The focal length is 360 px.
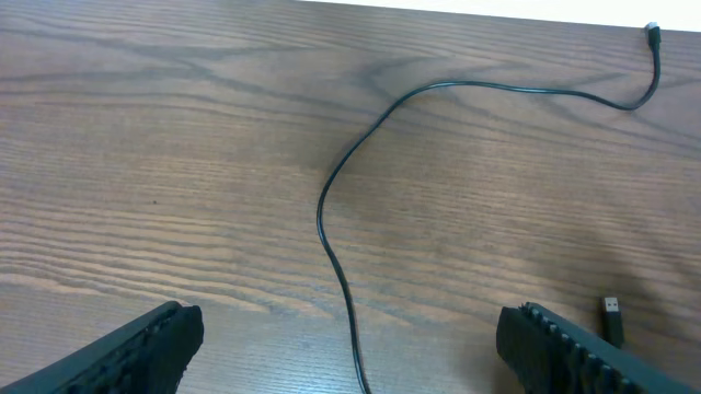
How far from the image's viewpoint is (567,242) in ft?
1.131

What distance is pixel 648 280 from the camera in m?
0.335

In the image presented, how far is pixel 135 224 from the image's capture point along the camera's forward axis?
1.148 feet

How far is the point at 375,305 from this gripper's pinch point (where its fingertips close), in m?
0.245

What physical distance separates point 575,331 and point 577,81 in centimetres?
40.5

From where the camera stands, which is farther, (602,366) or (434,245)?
(434,245)

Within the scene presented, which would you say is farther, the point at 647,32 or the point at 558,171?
the point at 647,32

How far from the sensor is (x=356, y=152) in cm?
36.9

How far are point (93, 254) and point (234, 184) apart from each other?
15.0cm

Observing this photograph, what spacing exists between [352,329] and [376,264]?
0.063 metres

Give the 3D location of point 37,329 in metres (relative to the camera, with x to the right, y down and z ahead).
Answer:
(-0.290, 0.122, 0.324)

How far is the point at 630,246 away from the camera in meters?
0.343

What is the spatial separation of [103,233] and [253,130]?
179mm

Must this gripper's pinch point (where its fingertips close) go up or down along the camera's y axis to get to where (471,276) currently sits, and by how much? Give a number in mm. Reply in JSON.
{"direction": "down", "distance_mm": 41}

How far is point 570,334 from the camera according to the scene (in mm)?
77

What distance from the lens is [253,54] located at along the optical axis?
0.400m

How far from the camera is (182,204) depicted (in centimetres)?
35.5

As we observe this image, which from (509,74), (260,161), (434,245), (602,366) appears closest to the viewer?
(602,366)

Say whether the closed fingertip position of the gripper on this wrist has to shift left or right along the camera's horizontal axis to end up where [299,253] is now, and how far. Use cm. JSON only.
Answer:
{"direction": "left", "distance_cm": 5.0}

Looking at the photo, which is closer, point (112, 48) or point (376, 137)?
point (376, 137)

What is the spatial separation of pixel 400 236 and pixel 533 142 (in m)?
0.175

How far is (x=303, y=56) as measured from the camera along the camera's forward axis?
399 millimetres

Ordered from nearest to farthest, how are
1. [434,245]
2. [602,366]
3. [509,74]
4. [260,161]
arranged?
1. [602,366]
2. [434,245]
3. [260,161]
4. [509,74]

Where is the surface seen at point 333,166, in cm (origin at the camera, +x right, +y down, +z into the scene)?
(-2.0, -3.1, 36.5)

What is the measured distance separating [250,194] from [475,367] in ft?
0.875

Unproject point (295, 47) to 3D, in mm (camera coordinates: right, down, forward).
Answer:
(-66, -170, 402)

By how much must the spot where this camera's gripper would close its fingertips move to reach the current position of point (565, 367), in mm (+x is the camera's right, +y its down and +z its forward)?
(48, 4, -17)
